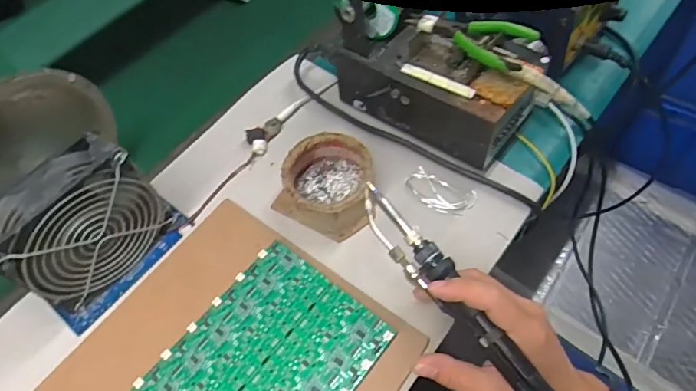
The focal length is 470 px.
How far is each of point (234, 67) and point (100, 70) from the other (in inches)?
8.36

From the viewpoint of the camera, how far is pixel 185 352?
0.39 meters

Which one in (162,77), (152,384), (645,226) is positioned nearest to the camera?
(152,384)

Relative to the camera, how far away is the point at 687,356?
0.78 meters

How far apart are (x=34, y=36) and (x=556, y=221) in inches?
36.64

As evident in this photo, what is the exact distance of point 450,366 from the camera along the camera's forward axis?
34.7cm

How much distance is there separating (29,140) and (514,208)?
0.46 meters

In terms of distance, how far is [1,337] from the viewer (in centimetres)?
41.4

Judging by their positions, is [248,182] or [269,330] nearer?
[269,330]

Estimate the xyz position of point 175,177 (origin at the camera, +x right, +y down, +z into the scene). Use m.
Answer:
(-0.177, -0.018, 0.485)

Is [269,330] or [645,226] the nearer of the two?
[269,330]

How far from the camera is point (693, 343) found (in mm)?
784

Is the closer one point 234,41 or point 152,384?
point 152,384

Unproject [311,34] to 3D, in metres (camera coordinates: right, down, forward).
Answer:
(-0.047, -0.208, 0.610)

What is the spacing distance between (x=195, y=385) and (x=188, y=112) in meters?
0.32

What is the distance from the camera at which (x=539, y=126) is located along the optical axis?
0.49 m

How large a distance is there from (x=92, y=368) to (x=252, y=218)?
7.25 inches

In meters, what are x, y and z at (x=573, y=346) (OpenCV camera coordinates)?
(0.414, 0.278, 0.868)

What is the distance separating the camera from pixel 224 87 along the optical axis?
1.923ft

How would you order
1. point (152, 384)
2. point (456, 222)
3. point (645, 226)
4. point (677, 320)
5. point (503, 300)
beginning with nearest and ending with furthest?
point (503, 300)
point (152, 384)
point (456, 222)
point (677, 320)
point (645, 226)

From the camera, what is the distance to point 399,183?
460 millimetres

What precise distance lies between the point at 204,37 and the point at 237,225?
0.957ft

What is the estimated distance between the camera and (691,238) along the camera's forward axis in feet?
2.90
